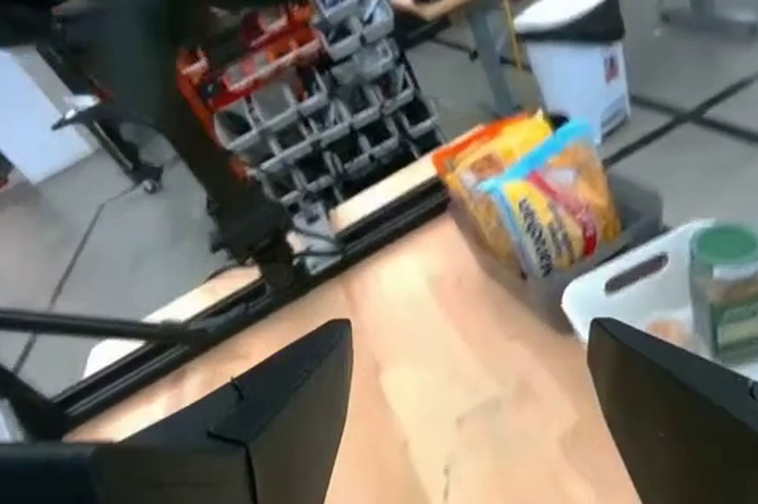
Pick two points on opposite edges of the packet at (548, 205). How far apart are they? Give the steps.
Physical size ≈ 10.5 cm
Opposite edges: (505, 228), (604, 176)
Size in the image = √((604 − 505)² + (228 − 176)²) = 112 px
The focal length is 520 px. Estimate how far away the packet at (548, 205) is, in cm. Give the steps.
Distance = focal length × physical size / size in the image = 520 × 10.5 / 112 = 48.8 cm
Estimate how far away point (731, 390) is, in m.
0.07
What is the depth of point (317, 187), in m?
2.38
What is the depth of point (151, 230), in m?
3.51
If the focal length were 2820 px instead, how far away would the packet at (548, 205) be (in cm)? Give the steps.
Distance = focal length × physical size / size in the image = 2820 × 10.5 / 112 = 264.4 cm
